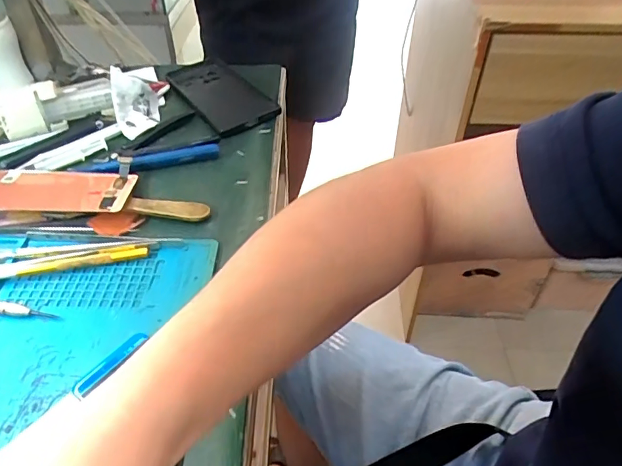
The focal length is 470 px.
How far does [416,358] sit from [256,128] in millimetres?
330

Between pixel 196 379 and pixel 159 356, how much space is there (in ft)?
0.058

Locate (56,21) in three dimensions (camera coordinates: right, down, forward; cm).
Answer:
(-30.8, -25.4, 56.0)

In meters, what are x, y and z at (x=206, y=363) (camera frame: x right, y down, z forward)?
(-0.041, 0.052, 0.185)

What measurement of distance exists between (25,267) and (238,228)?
165 mm

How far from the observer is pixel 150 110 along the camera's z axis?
0.534m

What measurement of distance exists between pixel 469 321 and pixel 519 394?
28.82 inches

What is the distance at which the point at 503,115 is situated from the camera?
779 mm

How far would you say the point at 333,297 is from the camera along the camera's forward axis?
0.803 ft

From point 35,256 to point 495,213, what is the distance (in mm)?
335

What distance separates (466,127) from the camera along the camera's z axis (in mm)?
777

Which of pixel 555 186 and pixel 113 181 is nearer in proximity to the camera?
pixel 555 186

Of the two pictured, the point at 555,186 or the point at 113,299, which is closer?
the point at 555,186

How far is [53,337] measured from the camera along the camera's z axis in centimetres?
31.4

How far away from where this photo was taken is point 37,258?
360mm

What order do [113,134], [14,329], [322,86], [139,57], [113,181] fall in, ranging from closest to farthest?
[14,329], [113,181], [113,134], [139,57], [322,86]

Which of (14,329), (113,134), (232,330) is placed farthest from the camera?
(113,134)

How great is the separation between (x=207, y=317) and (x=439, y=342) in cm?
112.3

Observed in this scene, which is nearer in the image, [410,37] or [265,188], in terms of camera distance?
[265,188]

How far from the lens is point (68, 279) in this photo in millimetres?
353

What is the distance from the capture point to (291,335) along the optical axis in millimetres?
228

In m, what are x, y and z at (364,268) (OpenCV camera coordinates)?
(0.029, 0.019, 0.261)

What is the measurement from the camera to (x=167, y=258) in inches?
14.58
